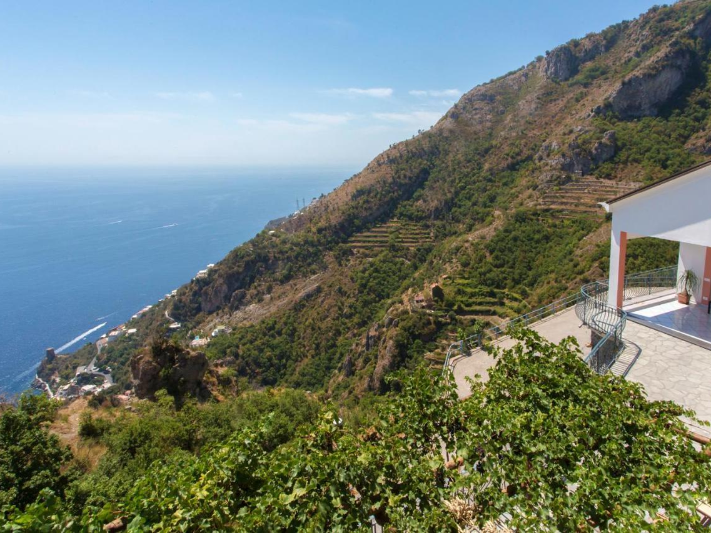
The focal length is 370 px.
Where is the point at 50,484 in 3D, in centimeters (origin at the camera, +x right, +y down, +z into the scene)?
(-599, 429, 756)

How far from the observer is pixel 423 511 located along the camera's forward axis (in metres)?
3.27

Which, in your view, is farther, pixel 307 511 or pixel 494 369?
pixel 494 369

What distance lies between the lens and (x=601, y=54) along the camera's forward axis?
66519mm

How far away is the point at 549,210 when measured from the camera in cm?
3898

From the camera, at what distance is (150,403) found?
1381 cm

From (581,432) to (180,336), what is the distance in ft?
176

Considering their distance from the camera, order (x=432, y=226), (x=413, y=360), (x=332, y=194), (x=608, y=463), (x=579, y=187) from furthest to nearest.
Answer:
(x=332, y=194) → (x=432, y=226) → (x=579, y=187) → (x=413, y=360) → (x=608, y=463)

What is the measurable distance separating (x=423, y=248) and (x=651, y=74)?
36602mm

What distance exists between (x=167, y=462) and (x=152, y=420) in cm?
616

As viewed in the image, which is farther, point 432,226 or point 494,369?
point 432,226

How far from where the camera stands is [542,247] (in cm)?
3400

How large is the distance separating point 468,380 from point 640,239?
28176mm

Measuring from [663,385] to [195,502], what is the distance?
8940 mm

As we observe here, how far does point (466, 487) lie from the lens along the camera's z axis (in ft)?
10.8

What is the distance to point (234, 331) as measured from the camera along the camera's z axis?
47.5 metres

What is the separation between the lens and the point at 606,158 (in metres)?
42.3

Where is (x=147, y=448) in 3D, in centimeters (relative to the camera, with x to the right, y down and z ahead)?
(-532, 467, 980)

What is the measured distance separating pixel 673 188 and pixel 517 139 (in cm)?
5477

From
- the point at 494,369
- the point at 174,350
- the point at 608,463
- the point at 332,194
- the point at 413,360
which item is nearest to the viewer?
the point at 608,463

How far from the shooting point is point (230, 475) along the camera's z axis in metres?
3.52

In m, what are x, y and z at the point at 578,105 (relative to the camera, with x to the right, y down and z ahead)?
(33.60, -24.17, 55.04)

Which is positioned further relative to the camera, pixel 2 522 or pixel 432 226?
pixel 432 226
